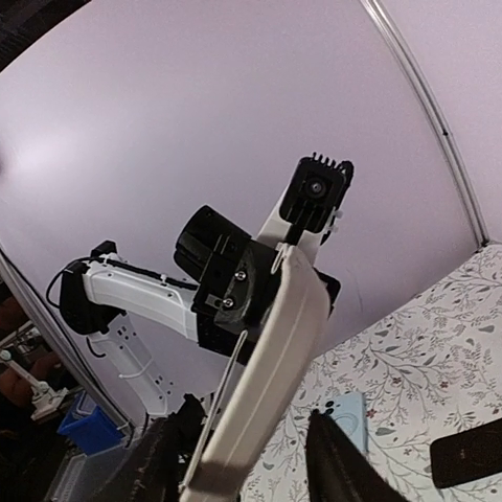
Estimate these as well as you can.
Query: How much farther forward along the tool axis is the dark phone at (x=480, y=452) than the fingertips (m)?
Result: 0.118 m
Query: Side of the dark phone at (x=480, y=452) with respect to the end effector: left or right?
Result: right
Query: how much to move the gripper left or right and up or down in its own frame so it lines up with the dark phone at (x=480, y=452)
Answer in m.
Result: right by 0.299 m and down by 0.274 m
